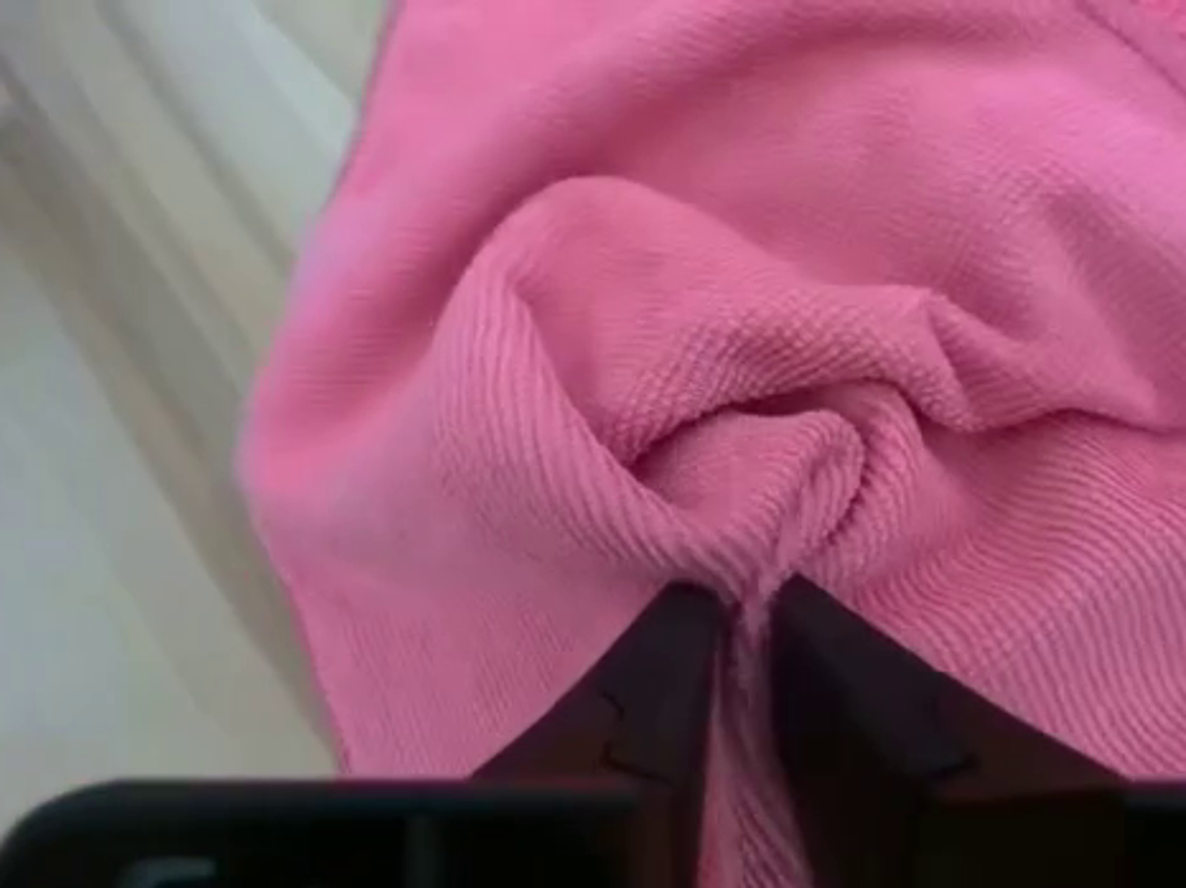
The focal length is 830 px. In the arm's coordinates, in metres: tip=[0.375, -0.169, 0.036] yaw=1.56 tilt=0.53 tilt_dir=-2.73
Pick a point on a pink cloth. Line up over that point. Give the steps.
Pink cloth: at (848, 291)
Where the gripper would land: (777, 595)
Error right in the image: about 0.015 m
Error up in the image: about 0.046 m
Image right, in the arm's axes = (cos(yaw), sin(yaw)) = (cos(1.56), sin(1.56)) = (0.011, 1.000)
Image up, in the arm's axes = (-sin(yaw), cos(yaw)) = (-1.000, 0.011)
Move = error right * image right + error up * image up = 0.015 * (0.011, 1.000) + 0.046 * (-1.000, 0.011) = (-0.046, 0.016) m
Goal = tip + move = (0.375, -0.169) + (-0.046, 0.016) = (0.329, -0.153) m
Length of the move = sqrt((-0.046)^2 + 0.016^2) = 0.049 m
Lined up before moving (within 0.02 m)? 0.049 >= 0.02, so no
